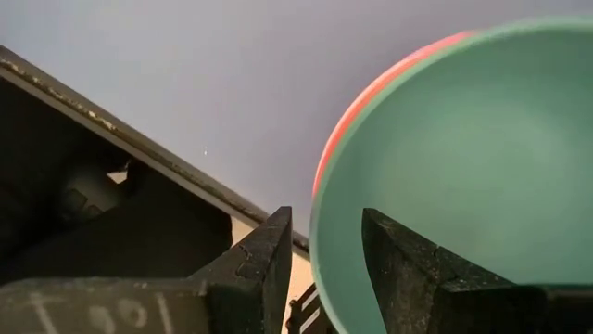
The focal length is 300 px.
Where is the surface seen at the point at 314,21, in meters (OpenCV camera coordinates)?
(0.010, -0.087, 0.178)

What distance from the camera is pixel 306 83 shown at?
0.193 m

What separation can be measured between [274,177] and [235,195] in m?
0.034

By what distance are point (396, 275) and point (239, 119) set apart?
6.10 inches

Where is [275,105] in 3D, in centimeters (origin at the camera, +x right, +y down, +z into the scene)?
(-1.5, -4.2, 19.9)

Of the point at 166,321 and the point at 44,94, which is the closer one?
the point at 166,321

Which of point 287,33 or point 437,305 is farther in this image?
point 287,33

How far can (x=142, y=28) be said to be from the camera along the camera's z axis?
18.1 centimetres

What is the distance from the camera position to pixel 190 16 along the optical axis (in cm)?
17.8

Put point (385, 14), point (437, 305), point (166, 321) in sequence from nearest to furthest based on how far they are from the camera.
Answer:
point (166, 321) → point (437, 305) → point (385, 14)

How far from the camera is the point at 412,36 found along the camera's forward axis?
7.03 inches

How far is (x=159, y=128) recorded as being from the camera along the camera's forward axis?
0.208 metres

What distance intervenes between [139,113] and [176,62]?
46 millimetres

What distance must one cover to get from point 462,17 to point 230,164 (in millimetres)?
174

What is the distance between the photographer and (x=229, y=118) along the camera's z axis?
0.204m

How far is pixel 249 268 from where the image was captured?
6.2cm

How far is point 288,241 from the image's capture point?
9.1cm
